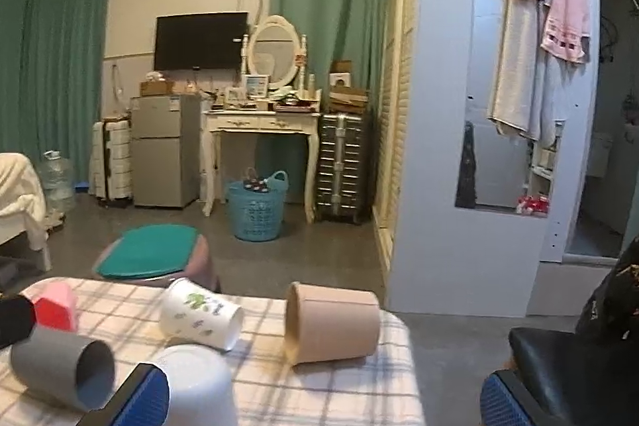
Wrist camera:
in the frame, does the tan cup at (328, 322) sit left or right of the grey cup at (63, 367)?

Right.

Is the tan cup at (328, 322) thinner than 5.8 inches in width?

Yep.

Relative position in the image: is the grey cup at (63, 367) right or left of the white cup at (202, 317)?

Left.

